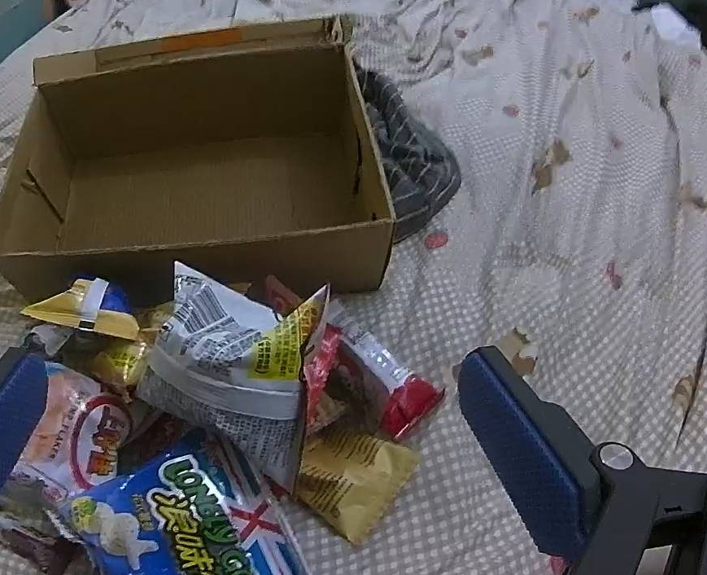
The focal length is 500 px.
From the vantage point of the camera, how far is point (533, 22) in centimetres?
66.8

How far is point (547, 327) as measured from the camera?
13.06 inches

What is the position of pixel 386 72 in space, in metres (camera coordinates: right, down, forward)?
(0.052, -0.281, 0.622)

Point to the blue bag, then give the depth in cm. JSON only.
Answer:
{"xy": [191, 532], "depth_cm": 20.4}

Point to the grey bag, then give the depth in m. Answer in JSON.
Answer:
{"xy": [224, 361], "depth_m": 0.196}

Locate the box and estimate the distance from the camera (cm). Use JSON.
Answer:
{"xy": [191, 165], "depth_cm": 44.0}

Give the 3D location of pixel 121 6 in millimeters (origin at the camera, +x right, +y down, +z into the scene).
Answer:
(-495, -616, 891)

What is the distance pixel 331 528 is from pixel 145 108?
36.9cm

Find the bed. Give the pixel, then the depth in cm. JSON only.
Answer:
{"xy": [638, 239], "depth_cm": 37.5}

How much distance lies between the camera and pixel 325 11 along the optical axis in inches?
30.87

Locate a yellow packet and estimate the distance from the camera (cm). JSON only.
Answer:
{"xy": [353, 483], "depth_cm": 25.7}

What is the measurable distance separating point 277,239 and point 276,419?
12.5cm

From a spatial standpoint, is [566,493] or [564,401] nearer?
[566,493]

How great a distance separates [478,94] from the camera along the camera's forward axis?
53.7cm

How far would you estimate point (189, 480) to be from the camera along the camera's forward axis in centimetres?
21.7

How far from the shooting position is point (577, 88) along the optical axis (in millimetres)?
541

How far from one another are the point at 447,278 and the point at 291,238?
12.7cm

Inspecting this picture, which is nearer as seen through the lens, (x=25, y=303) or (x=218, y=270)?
(x=218, y=270)

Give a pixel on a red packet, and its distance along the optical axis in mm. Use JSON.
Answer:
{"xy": [394, 385], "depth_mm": 302}

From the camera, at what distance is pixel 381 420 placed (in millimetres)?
295

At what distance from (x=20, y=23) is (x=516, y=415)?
0.977 metres

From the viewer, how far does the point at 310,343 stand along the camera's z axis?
0.216 m
